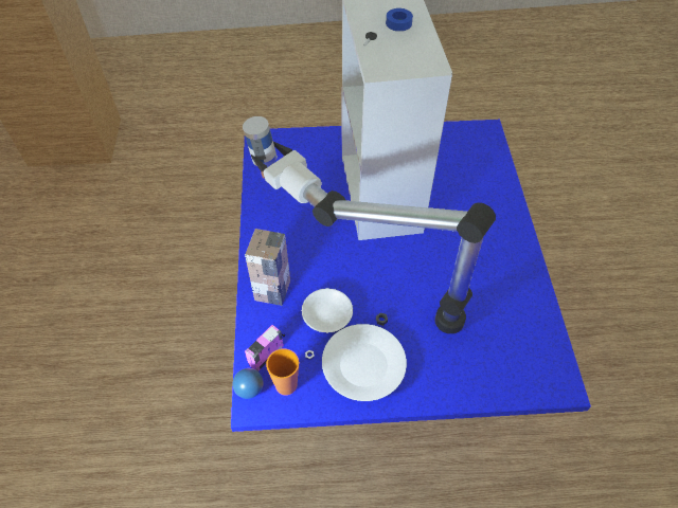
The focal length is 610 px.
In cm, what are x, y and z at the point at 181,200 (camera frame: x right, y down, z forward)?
(-71.0, -24.1, 275.1)

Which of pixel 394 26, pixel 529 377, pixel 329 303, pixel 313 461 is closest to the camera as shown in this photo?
pixel 394 26

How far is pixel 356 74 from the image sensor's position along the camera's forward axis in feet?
5.09

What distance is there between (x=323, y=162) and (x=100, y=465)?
127.0cm

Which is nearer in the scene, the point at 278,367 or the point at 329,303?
the point at 278,367

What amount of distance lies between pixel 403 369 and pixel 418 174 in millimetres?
456

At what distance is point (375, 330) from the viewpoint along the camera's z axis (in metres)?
1.43

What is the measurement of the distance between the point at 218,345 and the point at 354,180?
959 millimetres

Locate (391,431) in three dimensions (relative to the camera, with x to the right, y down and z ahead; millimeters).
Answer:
(183, 618, 2123)

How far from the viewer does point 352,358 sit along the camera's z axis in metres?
1.41

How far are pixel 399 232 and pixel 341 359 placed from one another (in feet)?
1.30

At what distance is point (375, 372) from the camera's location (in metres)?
1.39

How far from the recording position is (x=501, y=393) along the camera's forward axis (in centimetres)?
135.9

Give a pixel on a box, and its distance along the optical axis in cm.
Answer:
(268, 266), 136.3 cm

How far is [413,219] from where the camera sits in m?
1.20

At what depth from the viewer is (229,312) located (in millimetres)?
2405

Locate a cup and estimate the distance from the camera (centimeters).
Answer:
[283,367], 135.3 centimeters

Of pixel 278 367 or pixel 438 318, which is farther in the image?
pixel 438 318

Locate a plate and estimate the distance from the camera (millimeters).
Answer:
[363,362], 1399 millimeters

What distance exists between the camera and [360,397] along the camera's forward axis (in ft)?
4.38

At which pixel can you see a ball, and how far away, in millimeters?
(248, 383), 1305 millimeters
